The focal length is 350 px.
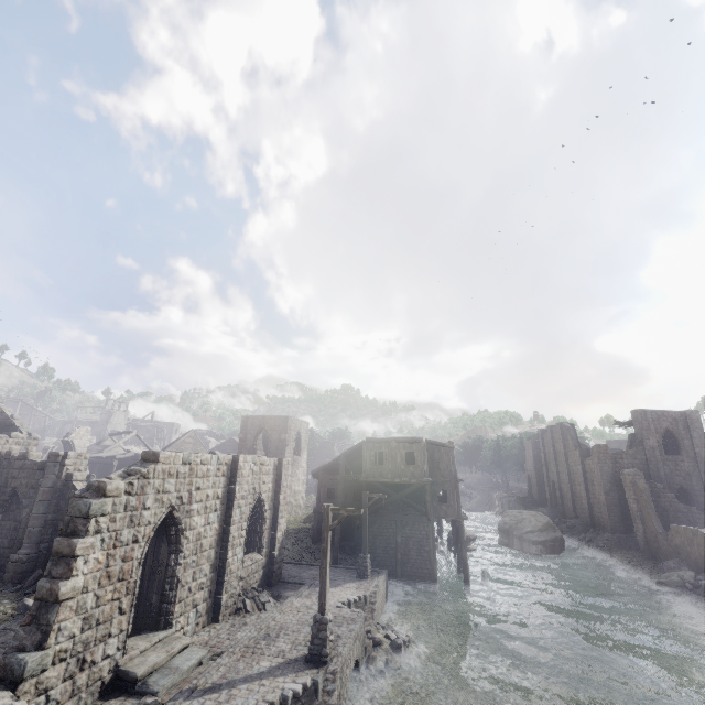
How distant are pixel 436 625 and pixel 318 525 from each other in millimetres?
15402

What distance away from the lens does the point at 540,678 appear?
15086mm

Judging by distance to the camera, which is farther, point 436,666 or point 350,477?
point 350,477

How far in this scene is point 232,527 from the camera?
1570cm

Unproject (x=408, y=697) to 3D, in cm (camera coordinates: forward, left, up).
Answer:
(1298, -205, -1272)

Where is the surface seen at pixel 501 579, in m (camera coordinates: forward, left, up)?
(28.44, -12.04, -18.35)

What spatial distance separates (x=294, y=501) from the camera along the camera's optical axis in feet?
129

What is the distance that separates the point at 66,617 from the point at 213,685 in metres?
4.65

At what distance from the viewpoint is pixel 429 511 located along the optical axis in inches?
1038

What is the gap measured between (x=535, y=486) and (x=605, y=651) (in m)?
49.0

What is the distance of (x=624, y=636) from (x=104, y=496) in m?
26.5

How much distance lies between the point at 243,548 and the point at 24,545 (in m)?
10.7

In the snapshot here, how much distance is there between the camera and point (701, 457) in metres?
37.1

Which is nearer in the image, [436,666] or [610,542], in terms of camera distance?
[436,666]

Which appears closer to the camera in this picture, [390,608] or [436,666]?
[436,666]

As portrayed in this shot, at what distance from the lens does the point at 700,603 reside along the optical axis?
74.5 feet

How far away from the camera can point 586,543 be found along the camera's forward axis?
38.0 metres

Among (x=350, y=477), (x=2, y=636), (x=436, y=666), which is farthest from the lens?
(x=350, y=477)

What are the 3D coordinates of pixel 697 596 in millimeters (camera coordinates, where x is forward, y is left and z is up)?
(23547, -23069, -16299)

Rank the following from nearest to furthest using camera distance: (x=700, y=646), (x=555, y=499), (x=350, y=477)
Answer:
(x=700, y=646)
(x=350, y=477)
(x=555, y=499)

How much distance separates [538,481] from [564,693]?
176ft

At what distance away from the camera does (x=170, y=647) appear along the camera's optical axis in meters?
11.5

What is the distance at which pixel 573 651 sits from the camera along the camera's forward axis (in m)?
17.4
